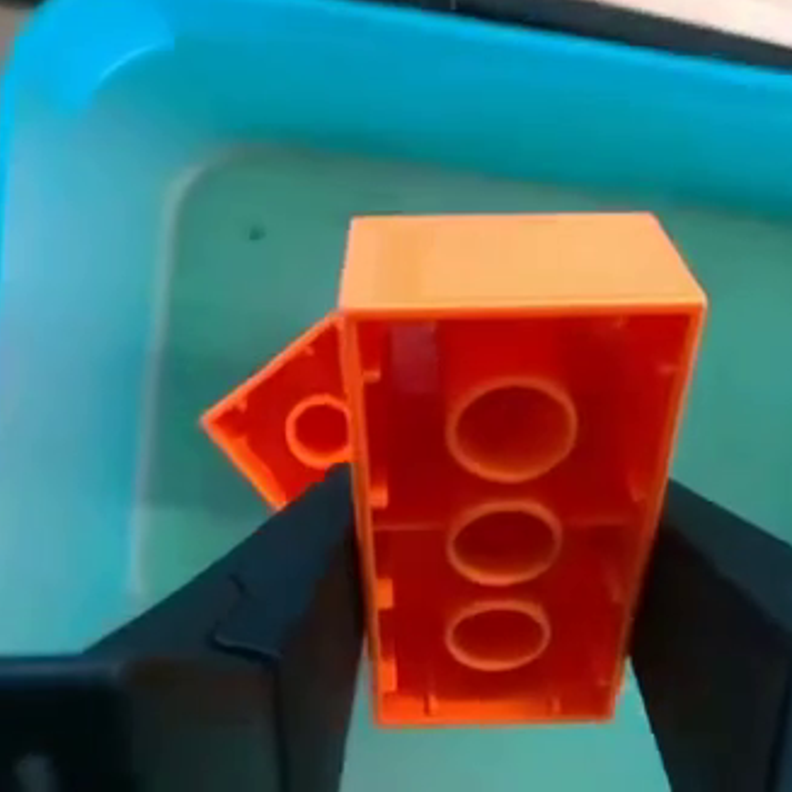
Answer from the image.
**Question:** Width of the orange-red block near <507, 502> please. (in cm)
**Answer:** 3 cm.

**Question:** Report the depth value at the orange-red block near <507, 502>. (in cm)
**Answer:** 8 cm.

